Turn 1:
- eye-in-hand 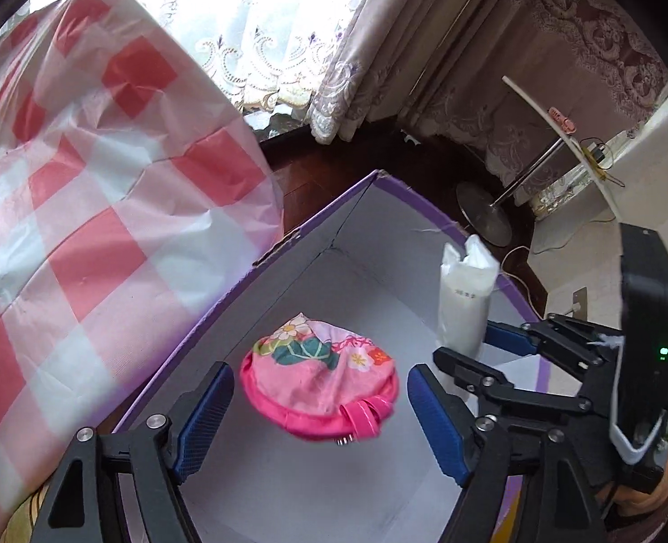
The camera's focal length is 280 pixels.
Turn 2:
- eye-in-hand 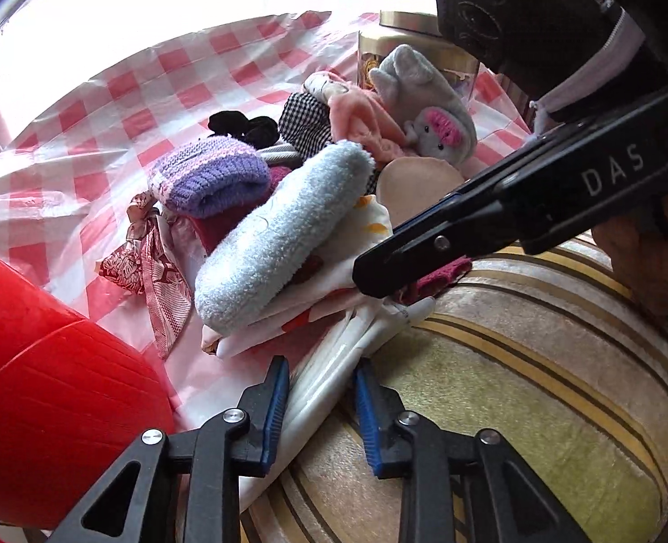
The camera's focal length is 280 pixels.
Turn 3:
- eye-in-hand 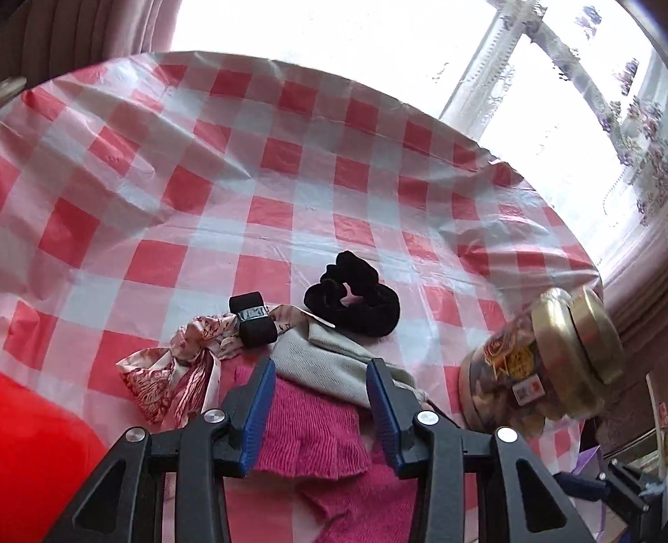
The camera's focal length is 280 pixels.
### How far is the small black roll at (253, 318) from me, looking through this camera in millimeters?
212 mm.

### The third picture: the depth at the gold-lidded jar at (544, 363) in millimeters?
170 mm.

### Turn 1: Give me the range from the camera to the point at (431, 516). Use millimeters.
168 mm.

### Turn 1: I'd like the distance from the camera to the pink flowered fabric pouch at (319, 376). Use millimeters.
105 mm.

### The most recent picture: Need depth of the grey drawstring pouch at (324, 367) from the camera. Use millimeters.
196 mm.

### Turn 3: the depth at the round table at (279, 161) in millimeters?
381 mm.

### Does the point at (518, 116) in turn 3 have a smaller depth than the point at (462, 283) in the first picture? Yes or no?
No.

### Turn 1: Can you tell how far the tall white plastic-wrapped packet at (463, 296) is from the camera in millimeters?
136 mm.

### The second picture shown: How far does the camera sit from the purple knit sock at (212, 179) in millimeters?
148 mm.

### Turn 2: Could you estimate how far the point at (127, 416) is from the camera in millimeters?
88 mm.

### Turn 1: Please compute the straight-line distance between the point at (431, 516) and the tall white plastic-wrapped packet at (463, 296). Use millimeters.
215 mm.

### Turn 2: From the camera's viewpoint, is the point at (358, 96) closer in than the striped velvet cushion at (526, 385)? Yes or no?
No.

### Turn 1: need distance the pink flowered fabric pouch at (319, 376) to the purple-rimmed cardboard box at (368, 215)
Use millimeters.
168 mm.

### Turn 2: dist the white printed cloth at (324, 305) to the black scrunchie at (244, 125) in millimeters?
277 mm.

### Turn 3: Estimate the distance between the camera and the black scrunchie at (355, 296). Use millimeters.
284 mm.

